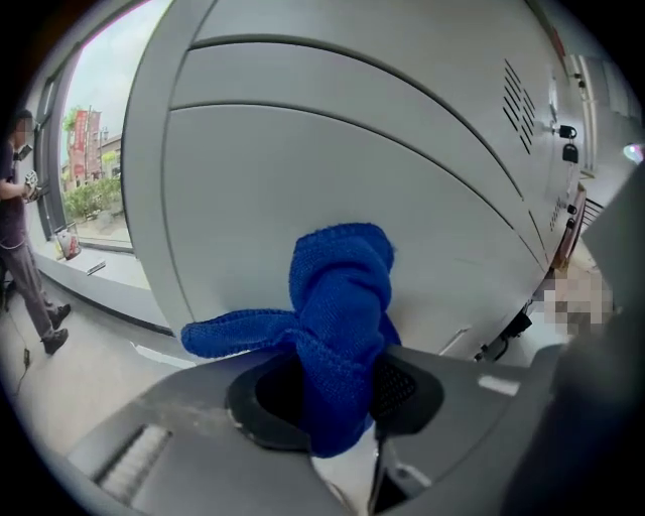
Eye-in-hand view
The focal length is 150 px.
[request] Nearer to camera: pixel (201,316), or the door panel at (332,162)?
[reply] the door panel at (332,162)
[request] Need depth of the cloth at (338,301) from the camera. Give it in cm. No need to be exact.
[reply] 8 cm
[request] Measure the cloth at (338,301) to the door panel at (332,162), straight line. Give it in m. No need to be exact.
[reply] 0.07 m
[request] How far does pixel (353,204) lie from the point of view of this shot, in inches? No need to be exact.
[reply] 3 in
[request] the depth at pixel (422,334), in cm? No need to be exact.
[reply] 16 cm
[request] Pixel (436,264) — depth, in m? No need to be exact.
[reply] 0.10 m
